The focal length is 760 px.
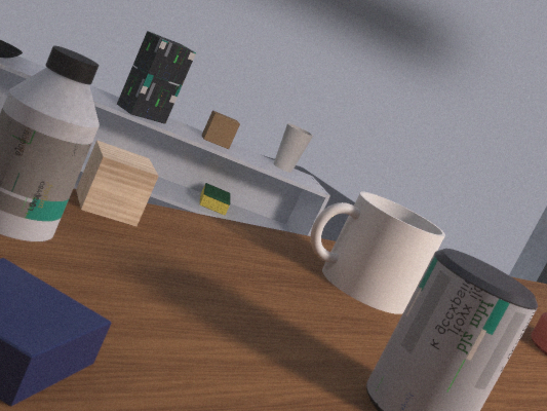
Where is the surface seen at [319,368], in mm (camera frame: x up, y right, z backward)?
(-110, 31, -515)

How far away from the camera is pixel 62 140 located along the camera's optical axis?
1.604ft

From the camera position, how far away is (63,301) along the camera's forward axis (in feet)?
1.273

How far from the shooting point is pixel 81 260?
515 mm

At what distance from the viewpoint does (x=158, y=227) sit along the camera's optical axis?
64.8cm

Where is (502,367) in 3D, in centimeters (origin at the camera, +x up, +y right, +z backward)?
(-10.3, 14.6, -47.5)

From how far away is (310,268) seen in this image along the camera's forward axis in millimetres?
730

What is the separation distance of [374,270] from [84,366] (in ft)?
1.179

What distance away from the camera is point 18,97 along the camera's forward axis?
486mm

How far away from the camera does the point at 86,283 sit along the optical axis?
48.5 cm

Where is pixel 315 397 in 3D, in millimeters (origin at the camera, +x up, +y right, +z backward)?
(-118, 26, -471)

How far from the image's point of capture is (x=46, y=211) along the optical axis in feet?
1.659

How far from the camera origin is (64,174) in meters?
0.501
